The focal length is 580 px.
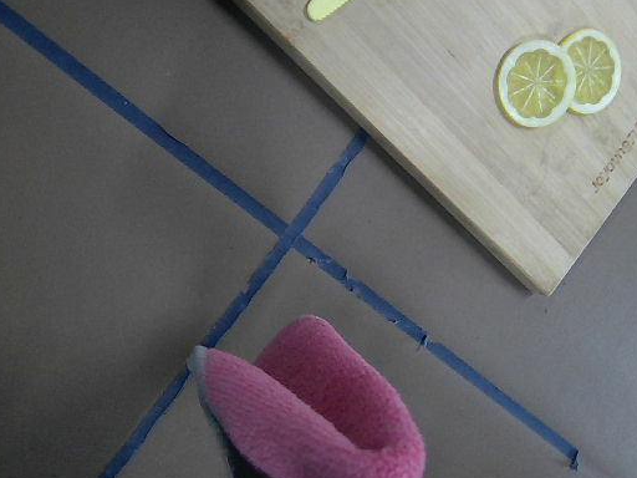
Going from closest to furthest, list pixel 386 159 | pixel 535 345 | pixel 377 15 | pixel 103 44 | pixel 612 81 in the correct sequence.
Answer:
pixel 103 44 → pixel 377 15 → pixel 386 159 → pixel 612 81 → pixel 535 345

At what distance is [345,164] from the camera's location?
382 mm

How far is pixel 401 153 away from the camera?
1.235 feet

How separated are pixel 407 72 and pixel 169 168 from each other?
0.161m

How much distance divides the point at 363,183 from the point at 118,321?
17.8 cm

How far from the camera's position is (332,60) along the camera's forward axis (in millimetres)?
356

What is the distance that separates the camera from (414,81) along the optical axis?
0.374 meters

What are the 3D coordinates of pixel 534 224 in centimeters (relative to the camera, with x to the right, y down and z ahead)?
(15.5, -1.0, 41.5)

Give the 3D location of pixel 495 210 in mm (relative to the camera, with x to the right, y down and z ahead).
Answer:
(124, -20, 404)

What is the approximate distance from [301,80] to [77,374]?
226mm

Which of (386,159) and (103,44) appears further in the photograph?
(386,159)

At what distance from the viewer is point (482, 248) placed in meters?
0.421

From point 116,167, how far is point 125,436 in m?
0.165

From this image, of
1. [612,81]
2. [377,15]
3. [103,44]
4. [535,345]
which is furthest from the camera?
[535,345]

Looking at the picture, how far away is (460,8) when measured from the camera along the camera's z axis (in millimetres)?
378

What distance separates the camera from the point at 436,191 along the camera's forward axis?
389mm

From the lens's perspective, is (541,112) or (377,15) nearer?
(377,15)

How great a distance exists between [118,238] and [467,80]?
245 mm

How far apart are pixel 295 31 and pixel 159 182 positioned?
0.397ft

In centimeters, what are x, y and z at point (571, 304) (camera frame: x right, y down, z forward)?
(19.9, 5.1, 45.1)

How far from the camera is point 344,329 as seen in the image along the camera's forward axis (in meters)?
0.395

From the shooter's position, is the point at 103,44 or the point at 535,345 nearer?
the point at 103,44

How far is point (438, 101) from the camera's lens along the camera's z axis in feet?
1.250
